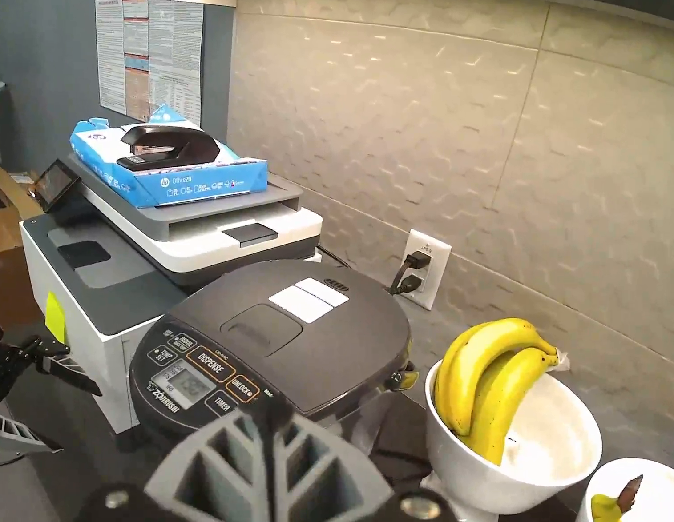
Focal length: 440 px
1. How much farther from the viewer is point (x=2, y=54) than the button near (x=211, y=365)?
190.4 centimetres more distance.
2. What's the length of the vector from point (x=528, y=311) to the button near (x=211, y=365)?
They're about 48.9 centimetres apart.
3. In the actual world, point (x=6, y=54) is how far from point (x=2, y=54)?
Approximately 12.7 centimetres.
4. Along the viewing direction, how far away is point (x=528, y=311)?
It's 64.3 centimetres away.
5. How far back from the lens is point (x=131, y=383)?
Around 31.3 centimetres.
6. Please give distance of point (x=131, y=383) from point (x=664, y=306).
My estimate is 60.4 centimetres.
